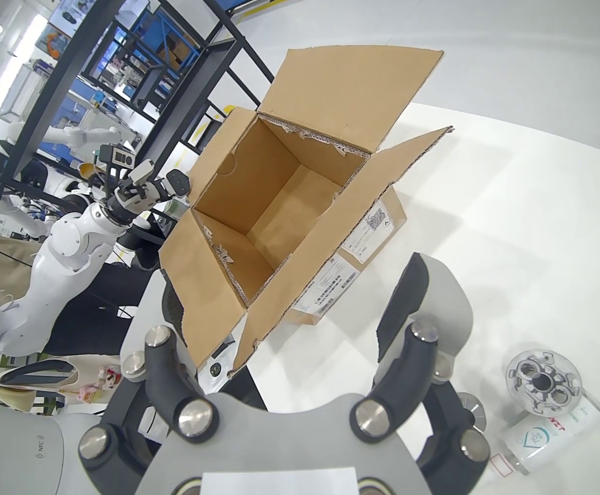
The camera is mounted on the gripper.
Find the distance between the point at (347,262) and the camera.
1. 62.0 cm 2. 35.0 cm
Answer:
2
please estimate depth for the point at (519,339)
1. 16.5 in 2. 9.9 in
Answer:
2
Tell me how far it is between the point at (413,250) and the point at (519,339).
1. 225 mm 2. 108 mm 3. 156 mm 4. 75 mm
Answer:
3
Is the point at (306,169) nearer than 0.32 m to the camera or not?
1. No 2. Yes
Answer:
1
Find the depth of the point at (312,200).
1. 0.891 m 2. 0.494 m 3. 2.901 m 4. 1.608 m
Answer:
2
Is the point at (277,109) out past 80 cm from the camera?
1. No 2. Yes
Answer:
1
